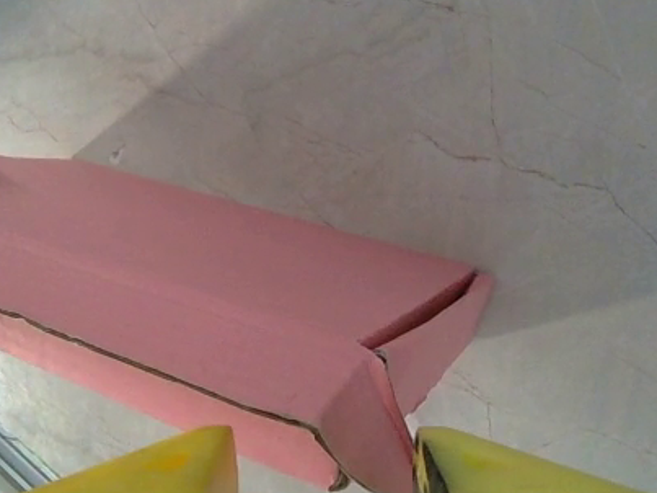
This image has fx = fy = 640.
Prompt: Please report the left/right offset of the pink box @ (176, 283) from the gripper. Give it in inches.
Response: left 1.1

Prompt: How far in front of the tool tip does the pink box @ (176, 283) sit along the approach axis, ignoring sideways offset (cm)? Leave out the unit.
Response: 4.2

